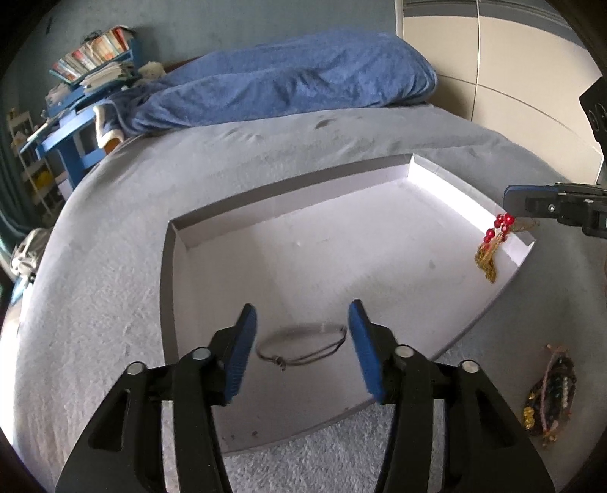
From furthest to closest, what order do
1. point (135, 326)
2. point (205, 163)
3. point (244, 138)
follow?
1. point (244, 138)
2. point (205, 163)
3. point (135, 326)

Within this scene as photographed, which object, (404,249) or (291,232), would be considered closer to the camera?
(404,249)

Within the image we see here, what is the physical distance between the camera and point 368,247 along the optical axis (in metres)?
0.195

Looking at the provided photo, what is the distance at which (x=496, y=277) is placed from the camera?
6.11 inches

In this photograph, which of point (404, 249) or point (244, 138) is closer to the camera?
point (404, 249)

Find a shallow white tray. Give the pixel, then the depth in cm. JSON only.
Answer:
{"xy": [235, 212], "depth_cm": 21.0}

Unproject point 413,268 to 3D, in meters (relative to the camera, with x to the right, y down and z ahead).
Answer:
(0.089, 0.014, 0.175)

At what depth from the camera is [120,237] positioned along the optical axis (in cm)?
23.8

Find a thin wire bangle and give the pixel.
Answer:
(301, 347)

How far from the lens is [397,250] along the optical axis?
0.625 feet

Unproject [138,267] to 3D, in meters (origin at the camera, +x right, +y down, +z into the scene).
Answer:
(-0.172, 0.017, 0.198)

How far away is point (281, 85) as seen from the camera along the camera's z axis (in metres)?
0.677

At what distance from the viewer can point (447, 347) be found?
0.123 m

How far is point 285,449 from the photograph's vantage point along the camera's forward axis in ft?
0.300

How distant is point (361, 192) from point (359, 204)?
0.022 metres

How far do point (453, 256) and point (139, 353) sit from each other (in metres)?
0.272

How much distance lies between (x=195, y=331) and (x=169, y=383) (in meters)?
0.085

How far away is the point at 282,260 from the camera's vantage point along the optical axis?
0.192 m

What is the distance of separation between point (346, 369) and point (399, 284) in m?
0.077
